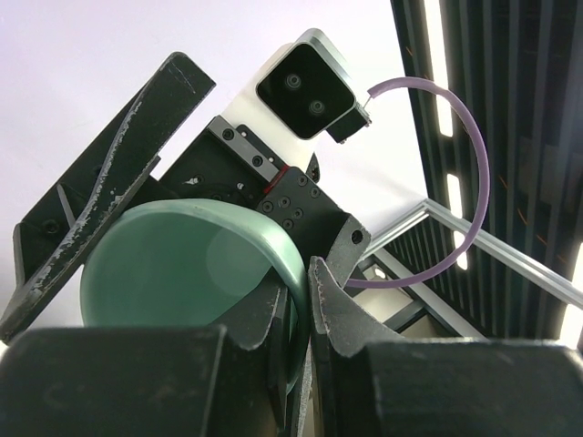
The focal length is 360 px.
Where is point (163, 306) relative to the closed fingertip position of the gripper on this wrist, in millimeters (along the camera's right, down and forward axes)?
(-62, 21, 14)

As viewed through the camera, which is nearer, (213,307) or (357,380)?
(357,380)

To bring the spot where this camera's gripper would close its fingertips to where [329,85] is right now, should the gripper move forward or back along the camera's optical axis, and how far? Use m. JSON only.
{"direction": "forward", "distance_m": 0.036}

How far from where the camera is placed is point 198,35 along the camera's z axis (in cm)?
58.4

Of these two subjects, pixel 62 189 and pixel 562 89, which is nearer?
pixel 62 189

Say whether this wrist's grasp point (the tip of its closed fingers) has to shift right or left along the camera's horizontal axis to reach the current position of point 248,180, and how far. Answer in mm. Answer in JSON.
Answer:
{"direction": "left", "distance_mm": 27}

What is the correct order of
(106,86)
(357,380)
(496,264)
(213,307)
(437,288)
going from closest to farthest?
(357,380), (213,307), (106,86), (496,264), (437,288)

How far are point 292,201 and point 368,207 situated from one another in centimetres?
77.5

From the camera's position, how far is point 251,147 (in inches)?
7.40

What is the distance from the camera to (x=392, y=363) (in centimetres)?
3.1

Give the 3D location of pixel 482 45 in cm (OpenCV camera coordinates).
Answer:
(106.4, -99.4, 200.9)

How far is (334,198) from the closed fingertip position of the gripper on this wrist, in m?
0.741

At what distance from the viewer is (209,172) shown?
18.9cm

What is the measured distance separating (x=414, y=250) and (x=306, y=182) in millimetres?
4597

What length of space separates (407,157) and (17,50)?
0.803 metres

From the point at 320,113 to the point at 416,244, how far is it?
14.577 feet

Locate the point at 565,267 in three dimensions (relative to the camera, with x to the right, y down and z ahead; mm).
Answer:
(1867, 334, 2438)

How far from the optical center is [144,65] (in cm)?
57.5

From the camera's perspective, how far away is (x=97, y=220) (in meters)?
0.132

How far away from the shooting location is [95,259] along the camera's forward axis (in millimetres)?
134

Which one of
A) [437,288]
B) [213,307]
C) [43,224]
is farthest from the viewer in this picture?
[437,288]

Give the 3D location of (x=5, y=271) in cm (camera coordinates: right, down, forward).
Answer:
(-53.3, 9.6, 64.4)

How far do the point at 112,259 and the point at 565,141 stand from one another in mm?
2296

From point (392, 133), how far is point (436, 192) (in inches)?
106.49

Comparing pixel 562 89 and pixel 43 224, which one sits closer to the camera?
pixel 43 224

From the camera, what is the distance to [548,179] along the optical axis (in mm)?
2108

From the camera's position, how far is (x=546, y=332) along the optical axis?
3.075 meters
